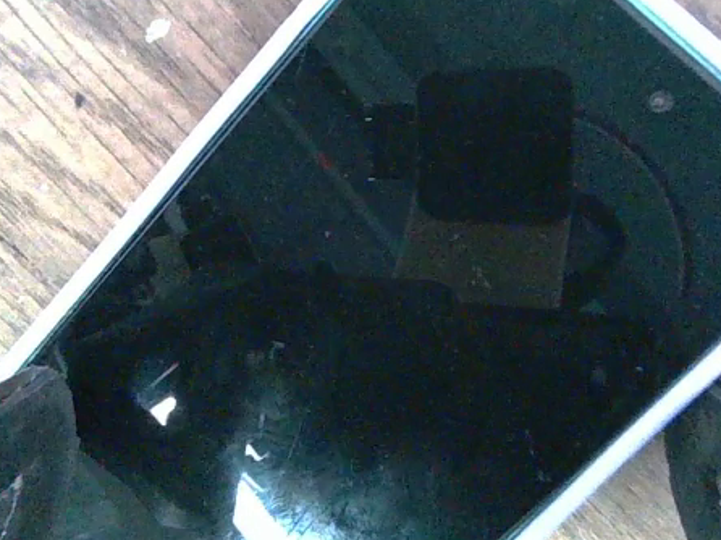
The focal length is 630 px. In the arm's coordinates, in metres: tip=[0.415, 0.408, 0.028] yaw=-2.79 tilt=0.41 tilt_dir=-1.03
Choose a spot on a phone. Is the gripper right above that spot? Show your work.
Phone: at (461, 277)
Spot straight below the gripper: (371, 407)
Error right in the image ≈ 0.014 m
Error up in the image ≈ 0.020 m
Image right, in the arm's axes = (cos(yaw), sin(yaw)) = (cos(-2.79), sin(-2.79)) = (-0.939, -0.344)
Image up, in the arm's axes = (-sin(yaw), cos(yaw)) = (0.344, -0.939)
Move = error right × image right + error up × image up = 0.014 × (-0.939, -0.344) + 0.020 × (0.344, -0.939) = (-0.006, -0.024) m
Goal = tip + move = (0.415, 0.408) + (-0.006, -0.024) = (0.409, 0.384) m
Length of the move = √((-0.006)² + (-0.024)²) = 0.025 m
Lined up (within 0.02 m)? 0.025 ≥ 0.02, so no
